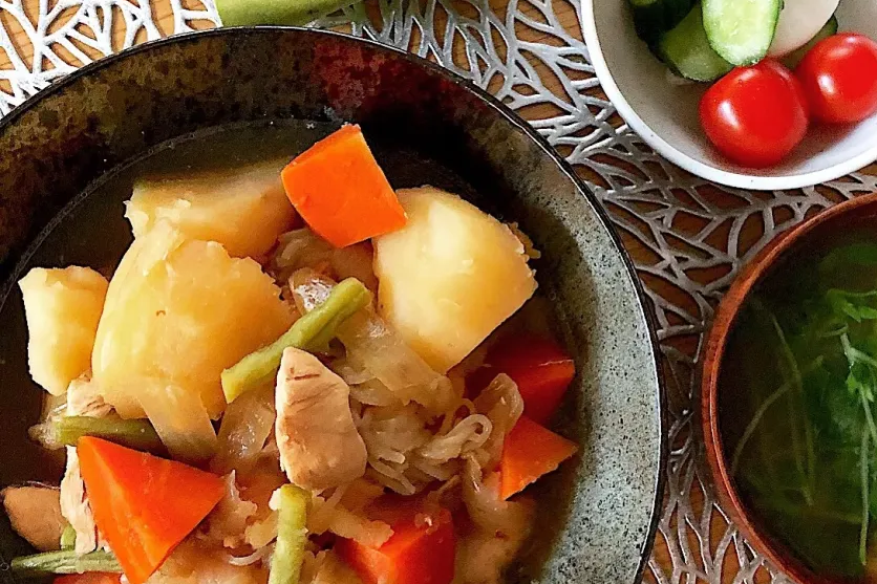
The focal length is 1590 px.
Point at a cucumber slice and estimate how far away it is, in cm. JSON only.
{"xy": [743, 5], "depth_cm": 51.1}
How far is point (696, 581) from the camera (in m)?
0.55
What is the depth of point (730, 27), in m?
0.52
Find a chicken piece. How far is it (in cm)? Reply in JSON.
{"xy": [316, 426], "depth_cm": 47.1}
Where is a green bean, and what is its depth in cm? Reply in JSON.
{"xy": [295, 338], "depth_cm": 48.4}
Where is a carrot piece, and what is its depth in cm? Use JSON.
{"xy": [144, 502], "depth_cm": 47.8}
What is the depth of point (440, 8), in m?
0.55
